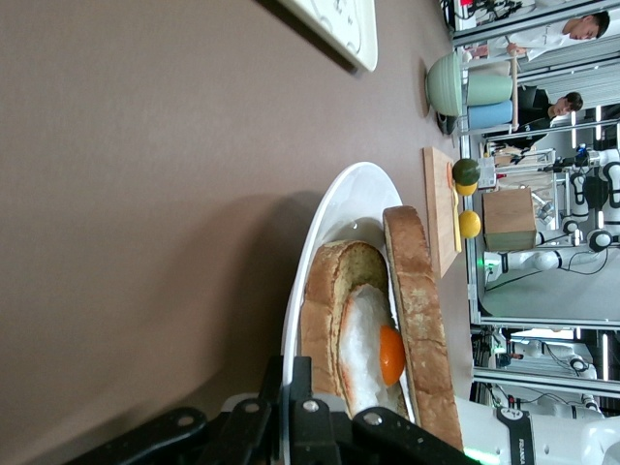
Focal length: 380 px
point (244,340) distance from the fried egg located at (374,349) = 2.8 inches
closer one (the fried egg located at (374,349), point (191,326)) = Point (191,326)
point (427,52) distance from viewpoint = 30.3 inches
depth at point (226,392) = 6.7 inches
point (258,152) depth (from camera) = 8.0 inches
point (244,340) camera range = 7.3 inches
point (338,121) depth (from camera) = 12.3 inches
